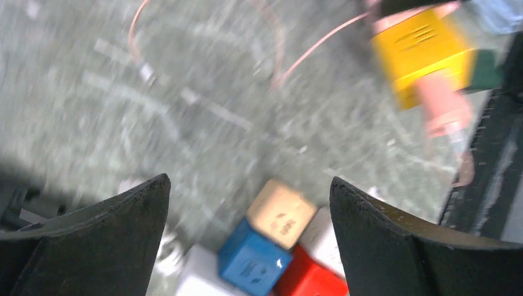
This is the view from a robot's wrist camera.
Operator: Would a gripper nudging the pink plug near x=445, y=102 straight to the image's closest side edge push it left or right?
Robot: right
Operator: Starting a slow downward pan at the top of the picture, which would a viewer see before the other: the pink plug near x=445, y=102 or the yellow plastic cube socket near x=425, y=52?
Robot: the yellow plastic cube socket
